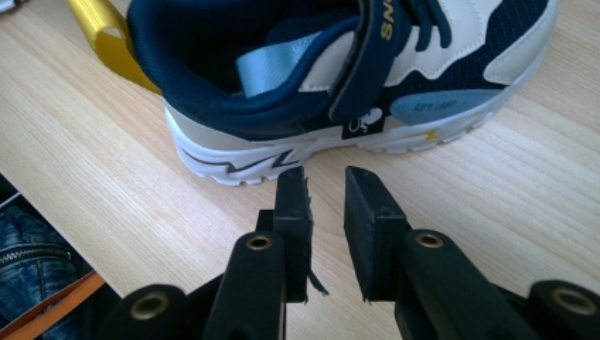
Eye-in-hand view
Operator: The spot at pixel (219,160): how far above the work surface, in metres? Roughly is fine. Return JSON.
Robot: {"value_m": 0.03}
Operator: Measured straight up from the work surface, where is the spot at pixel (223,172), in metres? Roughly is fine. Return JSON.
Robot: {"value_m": 0.02}
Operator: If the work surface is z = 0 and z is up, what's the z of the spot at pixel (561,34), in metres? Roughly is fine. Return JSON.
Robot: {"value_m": 0.00}
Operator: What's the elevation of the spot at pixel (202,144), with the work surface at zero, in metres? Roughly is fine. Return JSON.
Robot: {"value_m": 0.04}
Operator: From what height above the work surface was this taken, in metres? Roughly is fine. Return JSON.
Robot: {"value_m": 0.19}
